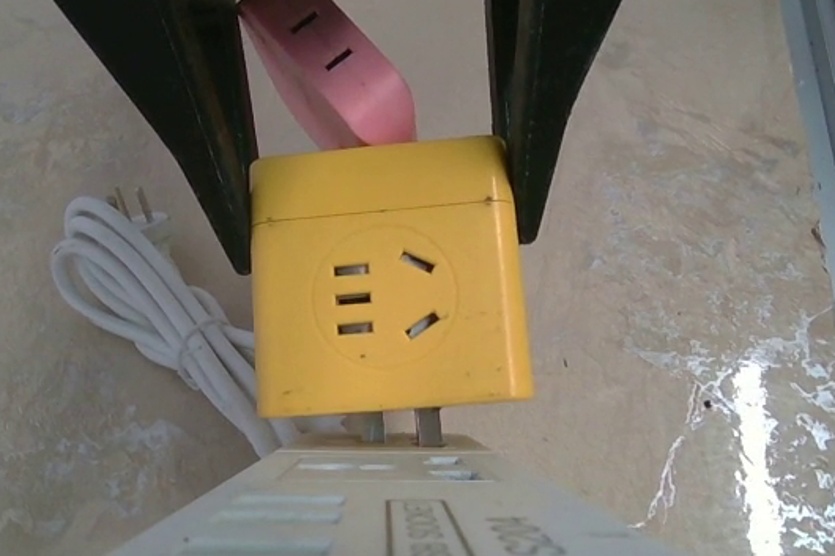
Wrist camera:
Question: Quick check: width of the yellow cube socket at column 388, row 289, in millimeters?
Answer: About 57 millimeters across.

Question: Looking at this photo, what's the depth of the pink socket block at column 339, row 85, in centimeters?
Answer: Depth: 13.6 centimeters.

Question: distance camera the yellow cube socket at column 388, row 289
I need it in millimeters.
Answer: It's roughly 130 millimeters from the lens.

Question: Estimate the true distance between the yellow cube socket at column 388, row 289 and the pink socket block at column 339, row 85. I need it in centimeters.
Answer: About 4.7 centimeters.

